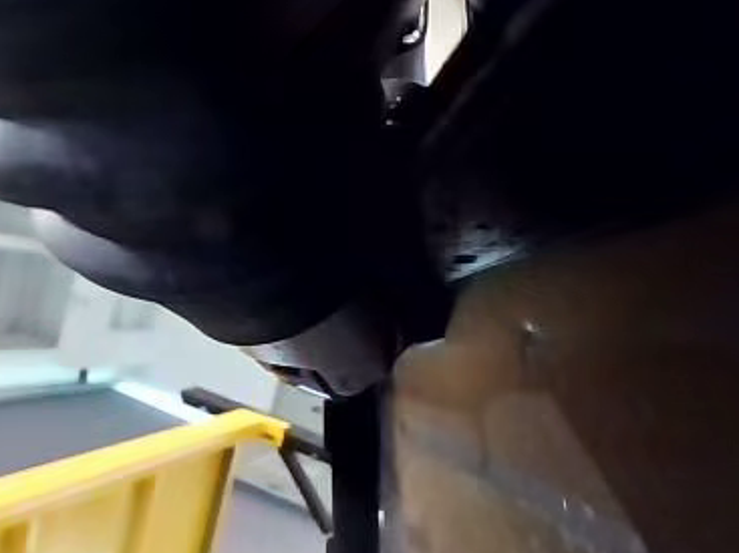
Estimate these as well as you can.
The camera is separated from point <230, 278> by 6.3 centimeters.
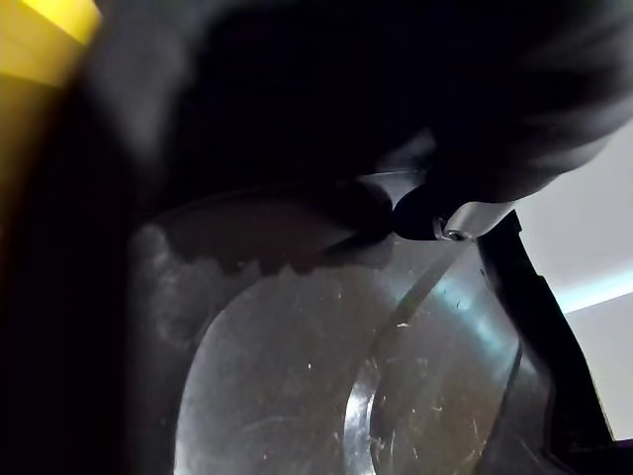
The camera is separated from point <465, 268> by 14.5 centimeters.
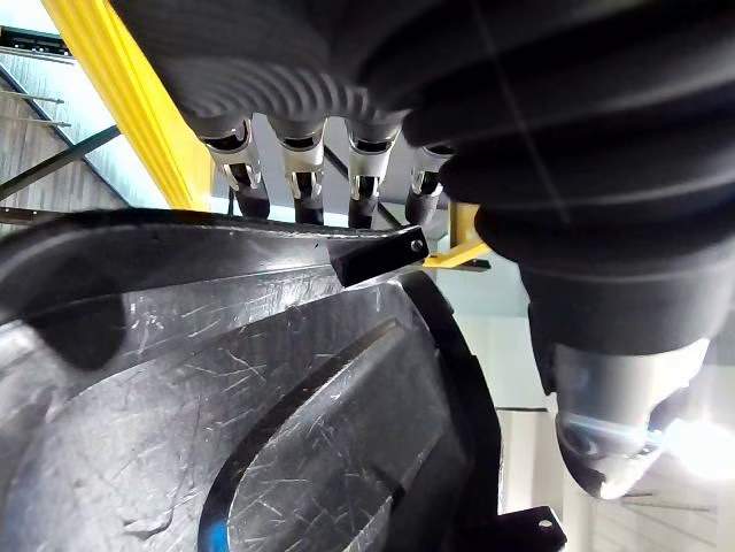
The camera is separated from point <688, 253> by 4.9 centimeters.
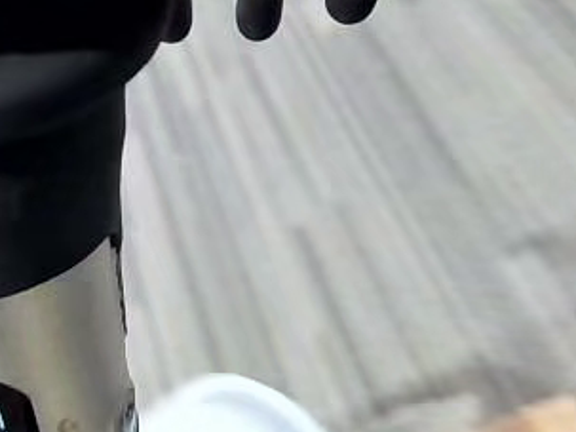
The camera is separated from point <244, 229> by 106.7 centimeters.
